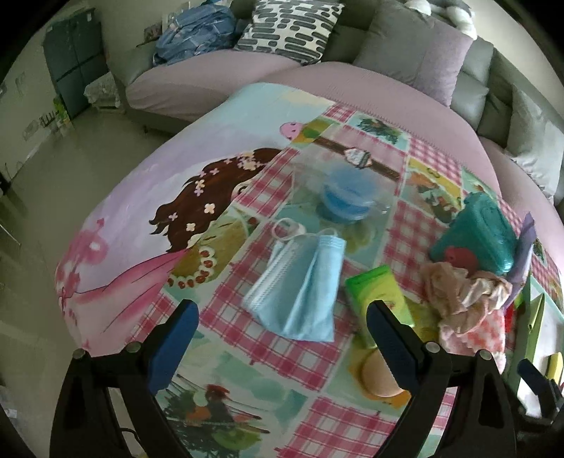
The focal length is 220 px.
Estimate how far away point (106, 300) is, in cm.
16.7
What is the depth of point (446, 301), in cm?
15.9
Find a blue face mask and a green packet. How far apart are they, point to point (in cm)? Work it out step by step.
Blue face mask: at (300, 285), depth ≈ 16.5 cm
Green packet: at (385, 286), depth ≈ 16.9 cm
Difference in the image plane ≈ 7.6 cm
Depth difference = 16.9 − 16.5 = 0.4 cm
Distance = √(difference in the image plane² + depth difference²) = √(7.6² + 0.4²) = 7.6 cm
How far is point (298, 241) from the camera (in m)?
0.184
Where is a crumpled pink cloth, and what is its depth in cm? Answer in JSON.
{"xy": [458, 299], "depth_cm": 14.1}
